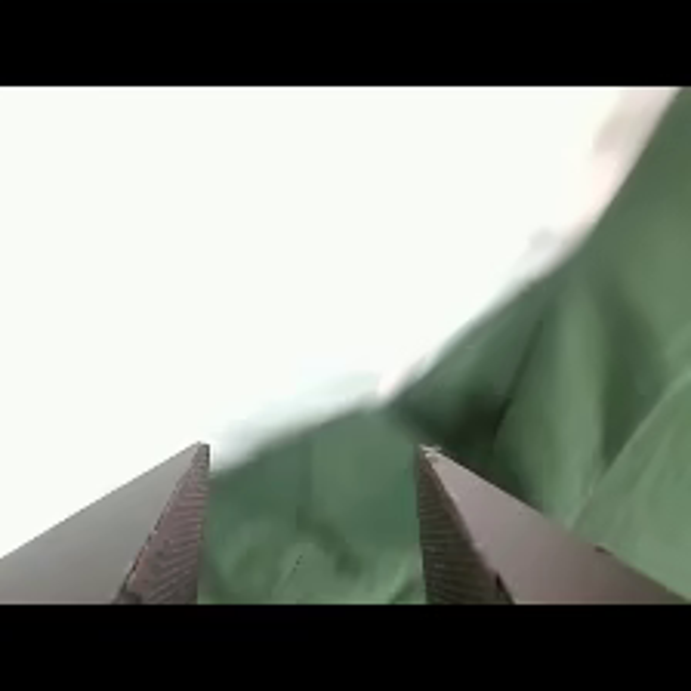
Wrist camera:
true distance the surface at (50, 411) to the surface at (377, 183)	15.2 cm
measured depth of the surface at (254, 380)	29.8 cm
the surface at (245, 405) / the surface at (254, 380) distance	1.1 cm
